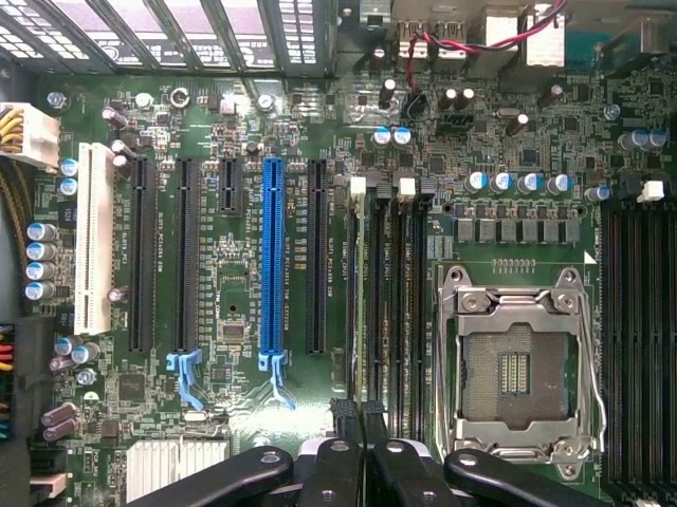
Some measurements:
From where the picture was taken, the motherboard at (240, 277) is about twenty centimetres away.
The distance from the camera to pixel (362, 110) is twenty centimetres.
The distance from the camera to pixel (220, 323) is twenty centimetres.
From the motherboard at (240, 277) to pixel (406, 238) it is eight centimetres.
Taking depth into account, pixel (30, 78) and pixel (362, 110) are sixteen centimetres apart.
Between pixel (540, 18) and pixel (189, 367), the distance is twenty-two centimetres.
